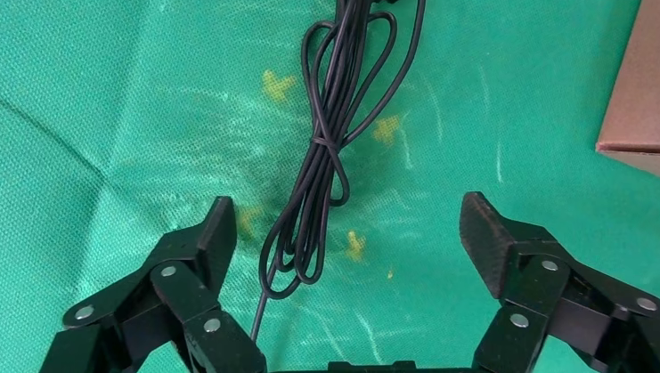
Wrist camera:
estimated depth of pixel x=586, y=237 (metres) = 0.239
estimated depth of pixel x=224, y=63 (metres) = 0.160
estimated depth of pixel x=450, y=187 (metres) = 0.203
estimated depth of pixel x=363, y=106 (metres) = 0.181
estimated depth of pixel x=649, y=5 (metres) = 0.216
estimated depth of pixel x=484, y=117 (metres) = 0.202
